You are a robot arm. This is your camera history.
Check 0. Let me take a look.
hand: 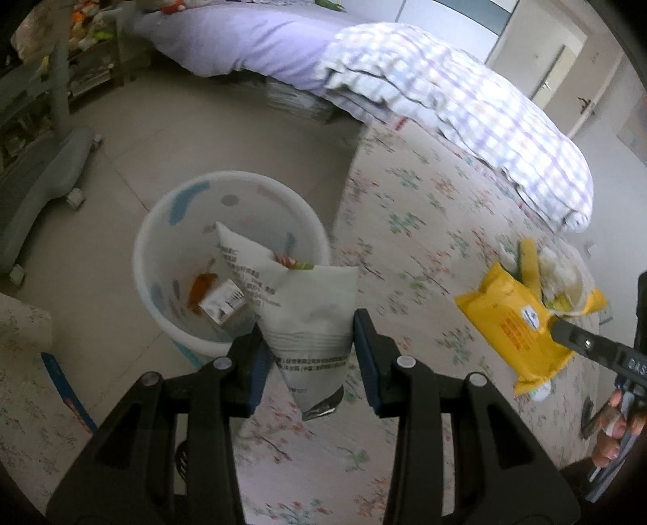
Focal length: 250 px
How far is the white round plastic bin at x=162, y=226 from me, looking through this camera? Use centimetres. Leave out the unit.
22.0

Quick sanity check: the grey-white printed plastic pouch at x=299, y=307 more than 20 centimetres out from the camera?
no

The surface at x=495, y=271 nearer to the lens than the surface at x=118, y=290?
yes

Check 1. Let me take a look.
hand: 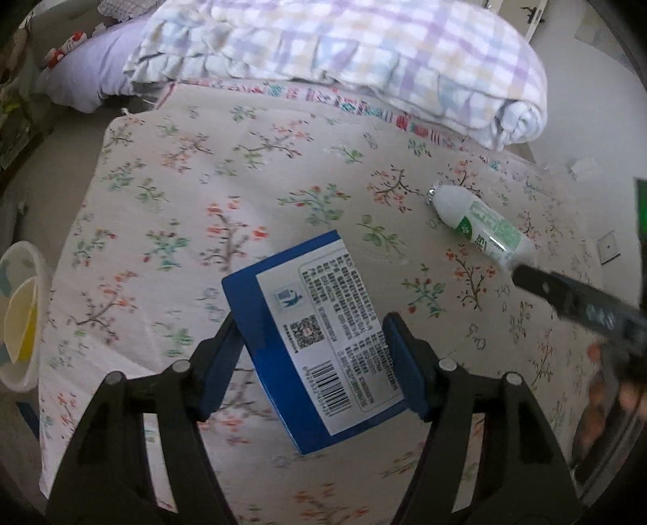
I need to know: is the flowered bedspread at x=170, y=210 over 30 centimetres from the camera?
no

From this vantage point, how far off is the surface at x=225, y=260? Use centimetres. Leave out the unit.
16.6

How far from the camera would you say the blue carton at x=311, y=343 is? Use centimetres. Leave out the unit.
9.7

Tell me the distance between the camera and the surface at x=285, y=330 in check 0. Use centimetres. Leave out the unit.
9.3

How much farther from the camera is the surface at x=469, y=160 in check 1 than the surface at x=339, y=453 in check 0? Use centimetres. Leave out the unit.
10.5

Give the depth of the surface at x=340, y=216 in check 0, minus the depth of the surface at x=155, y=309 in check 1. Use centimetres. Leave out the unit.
13.5

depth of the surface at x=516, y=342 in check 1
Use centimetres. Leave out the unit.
15.9

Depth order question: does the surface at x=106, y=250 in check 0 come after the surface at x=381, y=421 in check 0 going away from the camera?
yes

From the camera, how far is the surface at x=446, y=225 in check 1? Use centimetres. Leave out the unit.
20.5

